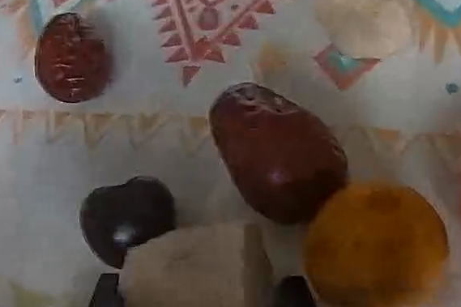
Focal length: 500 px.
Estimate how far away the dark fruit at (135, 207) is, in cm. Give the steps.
Physical size: about 2.9 cm
Opposite edges: (87, 244), (165, 185)
Size in pixels = sqrt((165 - 87)^2 + (244 - 185)^2) = 98 px
Distance from the camera = focal length * physical size / size in pixels = 500 * 2.9 / 98 = 14.8 cm
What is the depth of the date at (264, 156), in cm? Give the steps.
Physical size: about 2.7 cm
Opposite edges: (236, 186), (310, 111)
Size in pixels = sqrt((310 - 236)^2 + (186 - 111)^2) = 105 px
Distance from the camera = focal length * physical size / size in pixels = 500 * 2.7 / 105 = 12.9 cm
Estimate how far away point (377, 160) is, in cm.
13.9
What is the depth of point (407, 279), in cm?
9.6
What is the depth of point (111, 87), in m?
0.20
